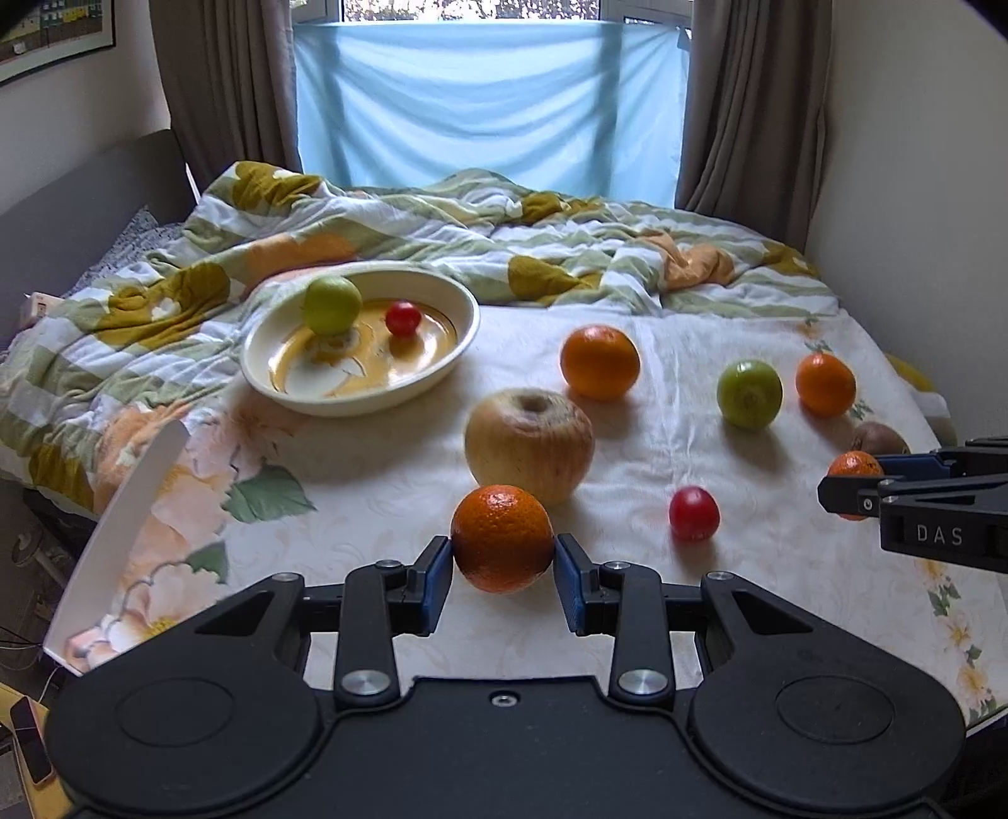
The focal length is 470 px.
If you moved straight from the lens to each object at the same pace, which trip, to the large wrinkled apple near (528, 446) or the green fruit near (331, 304), would be slower?
the green fruit
To put the green fruit near (331, 304) at the image centre by sliding the object itself, should it move right or left?
right
To stop the large wrinkled apple near (528, 446) from being pushed sideways into the green fruit near (331, 304), which side of the large wrinkled apple near (528, 446) should a stopper go on, right or left, as the camera sees it?
left
Moving from the green apple near (750, 393) to the large wrinkled apple near (528, 446), does the horizontal pixel coordinate increase?
no
After a top-bottom mirror of this image, would the part of the white curved board near (121, 530) sit in the left or right half?
left
